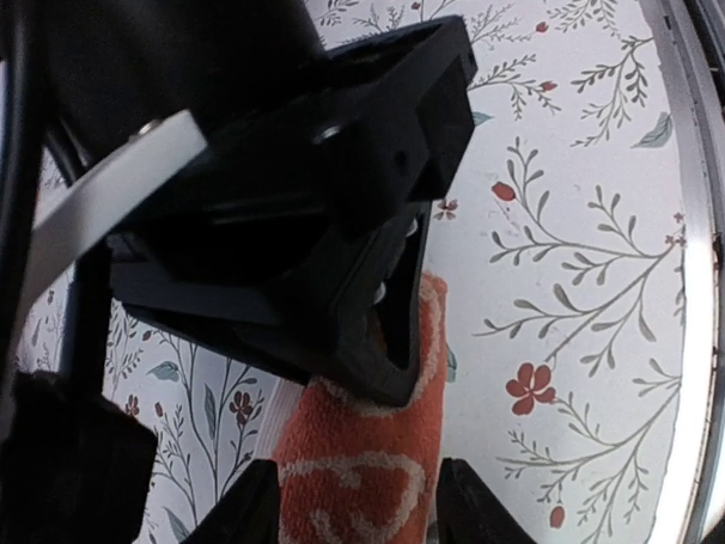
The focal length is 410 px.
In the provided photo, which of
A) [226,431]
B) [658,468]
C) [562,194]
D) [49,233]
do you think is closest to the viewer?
[49,233]

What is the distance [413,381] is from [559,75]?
0.155 metres

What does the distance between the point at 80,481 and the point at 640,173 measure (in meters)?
0.191

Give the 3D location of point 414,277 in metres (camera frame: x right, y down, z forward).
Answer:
(0.015, 0.002, 0.116)

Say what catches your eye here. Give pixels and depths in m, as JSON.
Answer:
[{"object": "orange towel", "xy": [359, 469], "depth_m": 0.110}]

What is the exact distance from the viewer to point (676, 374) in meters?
0.111

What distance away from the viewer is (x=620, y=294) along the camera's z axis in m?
0.129

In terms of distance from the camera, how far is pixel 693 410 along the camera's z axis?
105 millimetres

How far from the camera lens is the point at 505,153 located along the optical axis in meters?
0.165

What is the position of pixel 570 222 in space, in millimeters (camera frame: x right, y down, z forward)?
(81, -19, 145)

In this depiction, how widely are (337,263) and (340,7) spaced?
26.6cm

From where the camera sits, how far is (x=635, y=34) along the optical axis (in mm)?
151

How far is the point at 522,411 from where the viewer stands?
0.133 meters

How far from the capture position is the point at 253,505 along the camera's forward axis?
0.072 metres

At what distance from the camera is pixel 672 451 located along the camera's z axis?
10.4 cm

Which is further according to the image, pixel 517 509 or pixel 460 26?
pixel 517 509

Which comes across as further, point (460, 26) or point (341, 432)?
point (341, 432)

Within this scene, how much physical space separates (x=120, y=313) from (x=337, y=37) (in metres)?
0.241
